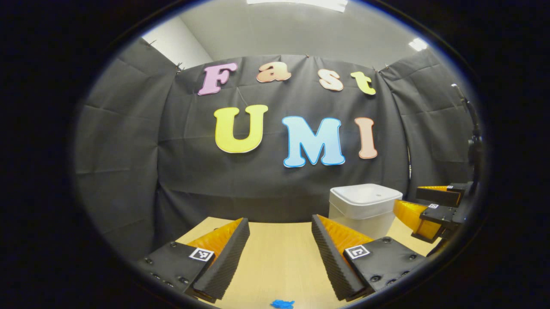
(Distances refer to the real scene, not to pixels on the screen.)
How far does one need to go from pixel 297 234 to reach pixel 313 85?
108.3 centimetres

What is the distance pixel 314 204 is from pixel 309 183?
166mm

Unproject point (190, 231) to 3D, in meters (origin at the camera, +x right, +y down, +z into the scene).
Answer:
(-0.446, 0.447, 0.534)

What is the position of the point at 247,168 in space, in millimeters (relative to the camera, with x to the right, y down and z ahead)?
(-160, 70, 794)

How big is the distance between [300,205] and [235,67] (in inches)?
49.09

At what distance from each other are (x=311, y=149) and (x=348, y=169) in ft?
1.00

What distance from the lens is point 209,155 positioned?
2.589 feet

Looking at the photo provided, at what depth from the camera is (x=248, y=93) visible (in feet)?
2.70

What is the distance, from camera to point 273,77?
840 mm

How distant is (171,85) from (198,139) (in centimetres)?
72.9

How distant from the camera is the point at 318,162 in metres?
0.80

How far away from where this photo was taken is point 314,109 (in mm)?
827

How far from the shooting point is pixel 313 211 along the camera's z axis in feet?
2.56

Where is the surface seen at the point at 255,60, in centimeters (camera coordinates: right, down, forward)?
(-15.8, -90.5, 84.5)

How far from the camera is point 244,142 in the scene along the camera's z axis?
31.48 inches

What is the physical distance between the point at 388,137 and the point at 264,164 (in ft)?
3.25

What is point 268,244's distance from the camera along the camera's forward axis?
0.51 m

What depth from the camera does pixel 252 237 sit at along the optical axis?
572mm
